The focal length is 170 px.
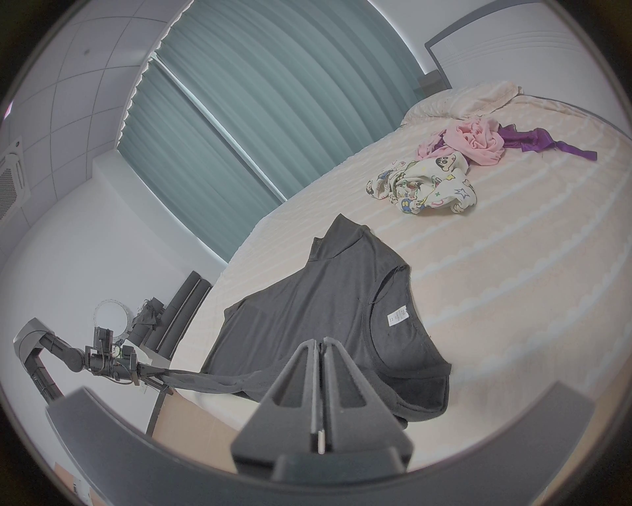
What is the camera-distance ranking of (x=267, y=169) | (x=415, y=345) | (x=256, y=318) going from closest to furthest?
1. (x=415, y=345)
2. (x=256, y=318)
3. (x=267, y=169)

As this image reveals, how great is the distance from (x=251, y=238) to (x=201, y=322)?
749mm

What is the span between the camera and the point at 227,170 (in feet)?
5.500

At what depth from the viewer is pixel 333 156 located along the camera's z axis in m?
1.485

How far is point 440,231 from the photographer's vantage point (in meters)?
0.259

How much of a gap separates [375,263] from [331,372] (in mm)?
261

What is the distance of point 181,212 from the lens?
208.4 cm

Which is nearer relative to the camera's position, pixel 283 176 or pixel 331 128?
pixel 331 128

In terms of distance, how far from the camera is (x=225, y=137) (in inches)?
56.04

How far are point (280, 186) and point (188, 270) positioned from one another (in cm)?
182.7

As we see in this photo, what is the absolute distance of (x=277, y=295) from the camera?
1.473ft

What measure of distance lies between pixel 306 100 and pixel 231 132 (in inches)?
31.70

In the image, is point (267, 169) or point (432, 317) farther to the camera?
point (267, 169)

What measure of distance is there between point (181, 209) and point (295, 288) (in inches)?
102.92

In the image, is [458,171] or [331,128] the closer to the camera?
[458,171]

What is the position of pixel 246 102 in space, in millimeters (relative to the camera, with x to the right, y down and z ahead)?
(-646, -1396, 1191)

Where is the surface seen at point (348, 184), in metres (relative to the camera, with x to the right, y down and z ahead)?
(0.149, -0.313, 0.737)

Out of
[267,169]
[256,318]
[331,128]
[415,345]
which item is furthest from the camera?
[267,169]

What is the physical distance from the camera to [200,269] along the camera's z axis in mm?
2304

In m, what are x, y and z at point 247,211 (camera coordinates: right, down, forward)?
(-0.850, -0.523, 2.008)

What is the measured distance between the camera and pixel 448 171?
0.895 feet

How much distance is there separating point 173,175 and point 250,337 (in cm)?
246.1

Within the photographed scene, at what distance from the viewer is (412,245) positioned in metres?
0.284
